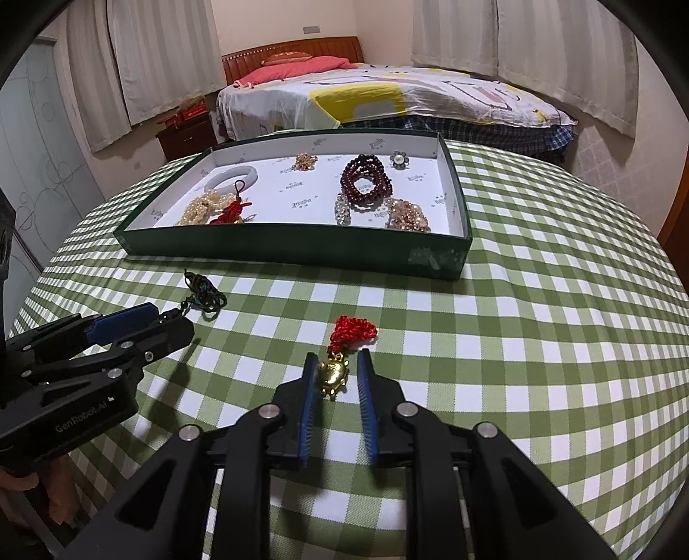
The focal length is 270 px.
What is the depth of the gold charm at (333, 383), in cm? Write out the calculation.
Actual span ~ 2.3 cm
Edge pixels: (333, 354), (333, 401)
Span in the image = 401 - 354 = 47 px
Distance from the camera = focal length * actual span / span in the image = 270 * 2.3 / 47 = 13.2 cm
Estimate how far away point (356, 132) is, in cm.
27.8
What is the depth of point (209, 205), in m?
0.24
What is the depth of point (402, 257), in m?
0.15
